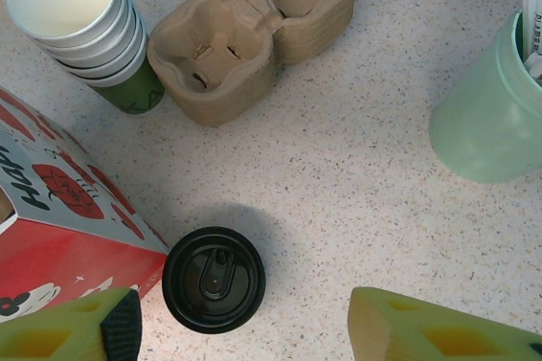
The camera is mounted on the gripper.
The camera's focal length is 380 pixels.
In image pixels, stepping by dx = x of the brown pulp cup carrier at 255,19 minus x of the takeout coffee cup at 73,5 moves you which way, left or right? Answer: right
If y counts upward from the bottom of the image, does max(y of the brown pulp cup carrier at 255,19, y of the black lid at 214,279) equal the y of the brown pulp cup carrier at 255,19? Answer: yes
If the image were wrongly displayed as its mirror image, which way would one look from the brown pulp cup carrier at 255,19 to find the takeout coffee cup at 73,5, left or right? Answer: right
